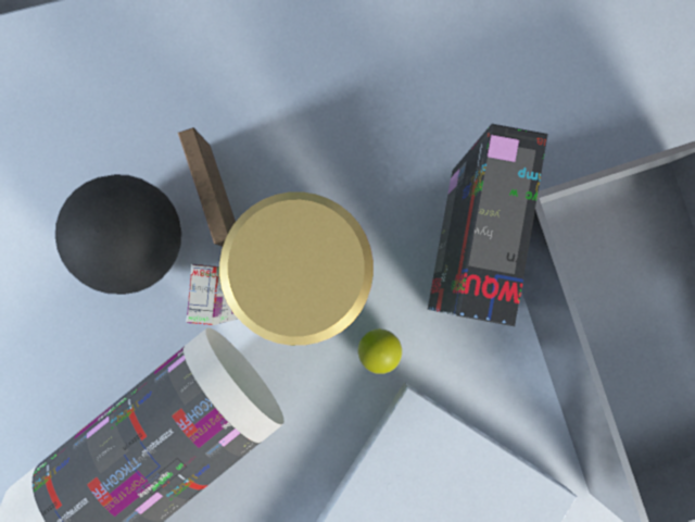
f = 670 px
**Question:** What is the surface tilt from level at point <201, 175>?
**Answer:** 1 degree

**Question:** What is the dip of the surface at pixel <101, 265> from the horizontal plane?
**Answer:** 35 degrees

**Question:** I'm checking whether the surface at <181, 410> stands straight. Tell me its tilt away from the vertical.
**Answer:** 79 degrees

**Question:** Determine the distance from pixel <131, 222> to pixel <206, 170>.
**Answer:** 4.9 cm

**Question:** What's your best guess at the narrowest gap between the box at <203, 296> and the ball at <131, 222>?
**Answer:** 2.0 cm

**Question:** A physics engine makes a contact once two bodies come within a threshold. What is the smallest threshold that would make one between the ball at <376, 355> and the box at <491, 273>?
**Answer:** 2.4 cm

